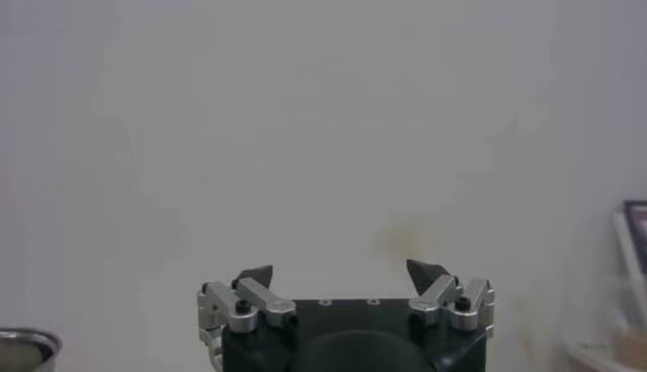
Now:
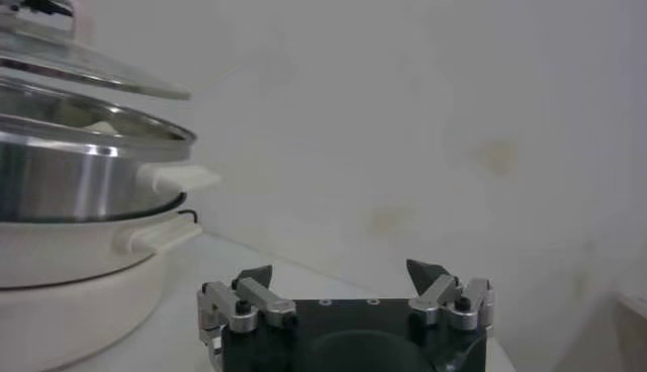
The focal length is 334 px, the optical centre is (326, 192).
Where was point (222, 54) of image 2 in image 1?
[113, 219]
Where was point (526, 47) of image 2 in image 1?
[390, 143]
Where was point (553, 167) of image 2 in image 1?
[455, 240]
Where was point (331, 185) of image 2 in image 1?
hidden
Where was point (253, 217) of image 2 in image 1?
out of view
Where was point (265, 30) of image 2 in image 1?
[150, 188]
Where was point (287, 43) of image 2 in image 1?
[174, 195]
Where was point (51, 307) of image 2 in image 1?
out of view
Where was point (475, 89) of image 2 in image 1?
[360, 190]
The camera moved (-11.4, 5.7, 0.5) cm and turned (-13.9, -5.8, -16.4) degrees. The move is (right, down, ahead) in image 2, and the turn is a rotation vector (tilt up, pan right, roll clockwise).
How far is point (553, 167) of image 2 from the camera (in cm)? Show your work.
Same point in image 1: (455, 240)
Lens distortion: small
With the camera's turn undone = (455, 240) rotated by (13.9, 5.8, 16.4) degrees = (484, 200)
Disparity in x = 484 - 553 = -69 px
Pixels from centre = 484 - 326 = 158 px
Depth = (focal length * move right - pixels from centre * move ahead) / disparity = (334 * (-11.4) - 158 * 0.5) / (-69) = (-3807.6 - 79) / (-69) = -3886.6 / (-69) = 56.3 cm
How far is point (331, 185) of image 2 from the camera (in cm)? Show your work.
Same point in image 1: hidden, so can't triangulate
Estimated depth: about 62.1 cm
